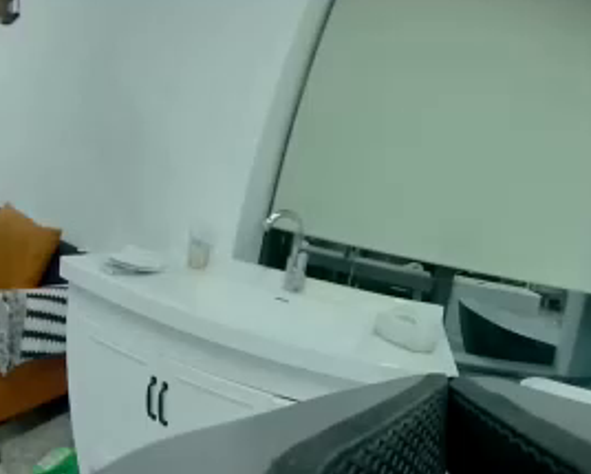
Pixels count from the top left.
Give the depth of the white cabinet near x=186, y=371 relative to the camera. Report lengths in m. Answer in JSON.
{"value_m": 0.80}
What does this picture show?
A white sink cabinet with a curved chrome faucet stands against a pale wall, with part of an orange sofa to its left and a dark textured gripper in the foreground.
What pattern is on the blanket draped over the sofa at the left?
Black and white stripes
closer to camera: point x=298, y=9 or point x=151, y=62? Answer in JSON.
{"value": "point x=298, y=9"}
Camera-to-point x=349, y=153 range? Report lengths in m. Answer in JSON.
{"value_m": 1.30}
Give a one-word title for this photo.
Sink
